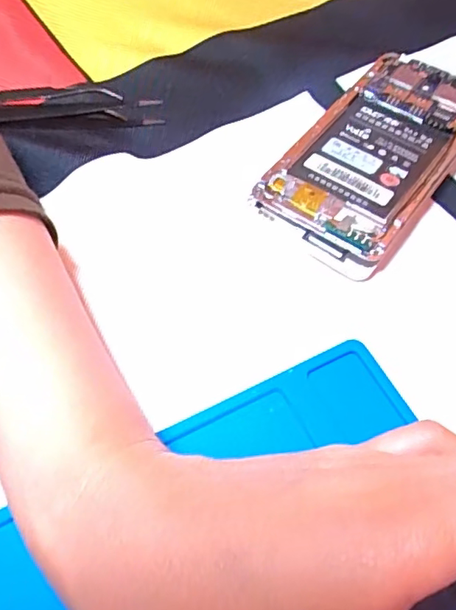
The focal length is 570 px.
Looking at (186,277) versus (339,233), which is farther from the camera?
(186,277)

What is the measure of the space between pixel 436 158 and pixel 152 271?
0.18 meters

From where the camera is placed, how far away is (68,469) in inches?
6.12

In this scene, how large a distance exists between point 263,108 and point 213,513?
0.789 feet

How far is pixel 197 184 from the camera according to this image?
32.8cm

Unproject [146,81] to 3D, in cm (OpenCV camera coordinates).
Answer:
(-4.8, -13.1, 33.4)

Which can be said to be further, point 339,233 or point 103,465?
point 339,233

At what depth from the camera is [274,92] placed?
323 mm

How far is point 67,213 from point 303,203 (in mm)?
124

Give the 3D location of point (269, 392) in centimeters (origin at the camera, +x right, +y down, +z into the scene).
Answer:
(1.6, 3.5, 22.5)

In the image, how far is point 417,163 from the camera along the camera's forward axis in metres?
0.28

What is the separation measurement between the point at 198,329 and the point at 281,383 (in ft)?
0.60

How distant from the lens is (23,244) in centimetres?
20.2

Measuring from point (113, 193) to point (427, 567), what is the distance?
0.792ft

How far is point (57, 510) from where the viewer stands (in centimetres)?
15.2

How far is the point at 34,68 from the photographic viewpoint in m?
0.33

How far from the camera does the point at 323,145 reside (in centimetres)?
29.0

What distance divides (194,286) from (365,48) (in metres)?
0.18

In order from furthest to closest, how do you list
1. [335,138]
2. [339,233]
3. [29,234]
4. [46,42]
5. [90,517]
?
[46,42], [335,138], [339,233], [29,234], [90,517]

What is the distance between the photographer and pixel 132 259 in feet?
1.15

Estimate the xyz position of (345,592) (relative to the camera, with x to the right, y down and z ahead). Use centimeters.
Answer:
(2.5, 6.0, 11.8)

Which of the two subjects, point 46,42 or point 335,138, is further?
point 46,42

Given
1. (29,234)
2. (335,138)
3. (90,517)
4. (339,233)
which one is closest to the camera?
(90,517)
